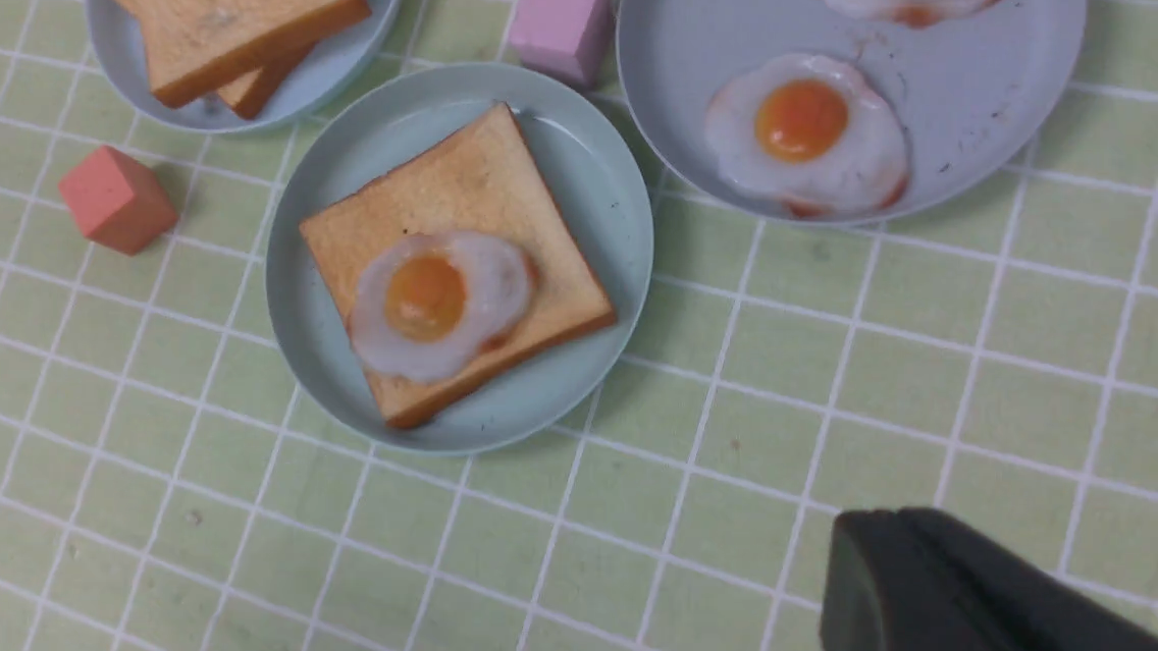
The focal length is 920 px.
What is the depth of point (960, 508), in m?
0.36
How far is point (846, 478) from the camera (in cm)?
37.8
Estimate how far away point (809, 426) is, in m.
0.39
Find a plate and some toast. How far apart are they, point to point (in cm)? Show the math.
Plate: pixel (426, 103), depth ≈ 45.0 cm
Toast: pixel (471, 186), depth ≈ 42.5 cm
Difference across the image ≈ 5.1 cm
Depth difference = 45.0 - 42.5 = 2.5 cm
Total distance = √(difference across the image² + depth difference²) = √(5.1² + 2.5²) = 5.7 cm
